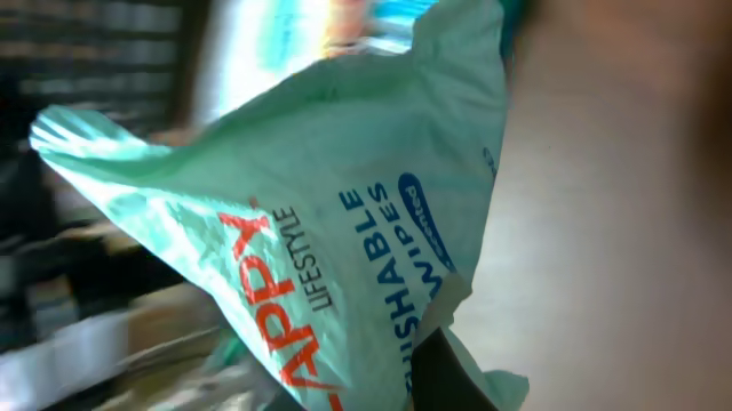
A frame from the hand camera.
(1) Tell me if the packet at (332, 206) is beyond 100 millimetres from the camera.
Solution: no
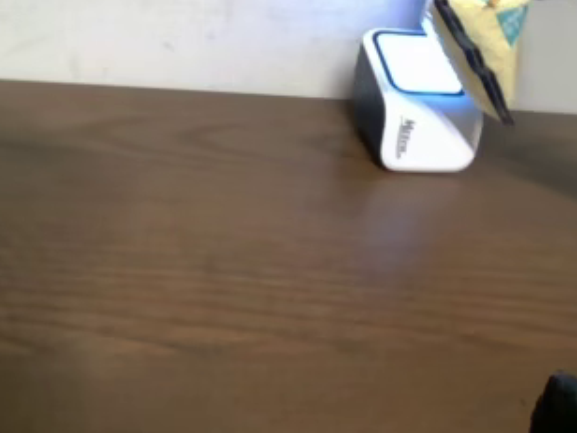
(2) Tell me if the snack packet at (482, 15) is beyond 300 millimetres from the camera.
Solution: yes
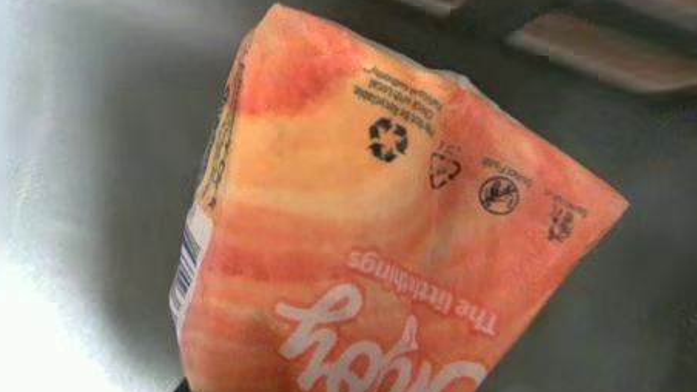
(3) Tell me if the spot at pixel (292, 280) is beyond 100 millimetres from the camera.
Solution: no
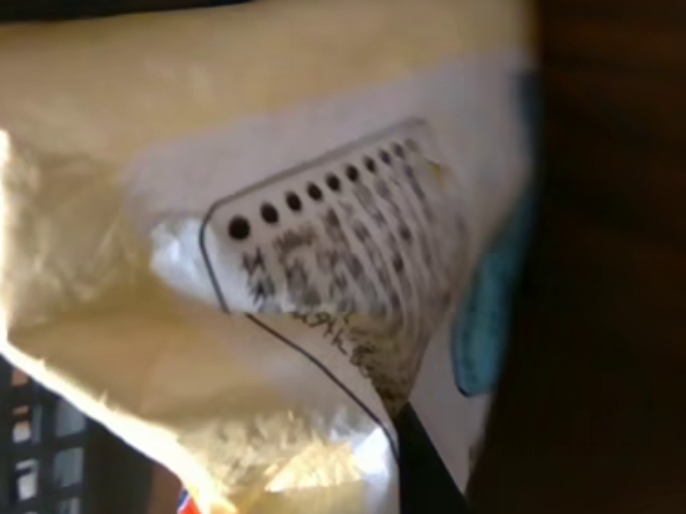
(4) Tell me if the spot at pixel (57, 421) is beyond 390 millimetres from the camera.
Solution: no
